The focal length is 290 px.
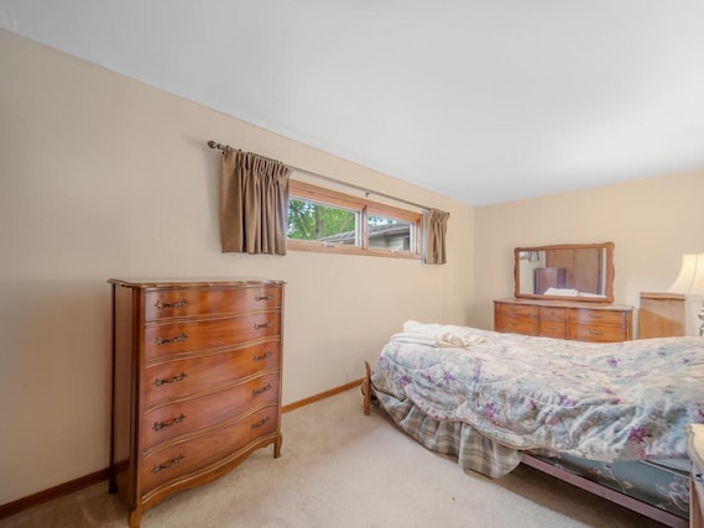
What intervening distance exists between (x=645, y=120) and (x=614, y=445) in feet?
7.58

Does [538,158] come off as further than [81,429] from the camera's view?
Yes

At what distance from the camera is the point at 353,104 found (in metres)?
2.05

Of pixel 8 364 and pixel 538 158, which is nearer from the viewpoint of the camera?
pixel 8 364

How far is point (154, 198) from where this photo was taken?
1911mm

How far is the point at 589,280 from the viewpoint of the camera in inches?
147

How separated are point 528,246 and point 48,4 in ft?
16.5

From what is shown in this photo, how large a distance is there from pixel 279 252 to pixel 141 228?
922mm

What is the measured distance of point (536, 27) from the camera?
1.36 m

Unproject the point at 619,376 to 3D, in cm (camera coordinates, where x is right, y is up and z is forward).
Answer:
(159, -67, 171)

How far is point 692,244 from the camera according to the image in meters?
3.11

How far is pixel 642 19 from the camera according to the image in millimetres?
1290

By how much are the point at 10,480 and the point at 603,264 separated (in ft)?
17.8

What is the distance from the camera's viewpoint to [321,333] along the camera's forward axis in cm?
282

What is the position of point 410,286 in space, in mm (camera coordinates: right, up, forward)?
(756, -284, 3759)

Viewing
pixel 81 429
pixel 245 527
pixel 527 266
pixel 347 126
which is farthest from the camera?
pixel 527 266

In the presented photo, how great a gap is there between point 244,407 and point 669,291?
313 cm

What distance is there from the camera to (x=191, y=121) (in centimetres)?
207

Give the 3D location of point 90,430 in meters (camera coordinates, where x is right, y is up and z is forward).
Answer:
(-1.49, -0.96, 1.71)

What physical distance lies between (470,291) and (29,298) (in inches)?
192

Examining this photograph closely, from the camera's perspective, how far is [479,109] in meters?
2.08

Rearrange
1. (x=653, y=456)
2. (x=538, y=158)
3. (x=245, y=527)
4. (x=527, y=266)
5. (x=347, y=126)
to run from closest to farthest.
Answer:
(x=653, y=456) → (x=245, y=527) → (x=347, y=126) → (x=538, y=158) → (x=527, y=266)

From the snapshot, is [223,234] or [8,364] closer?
[8,364]
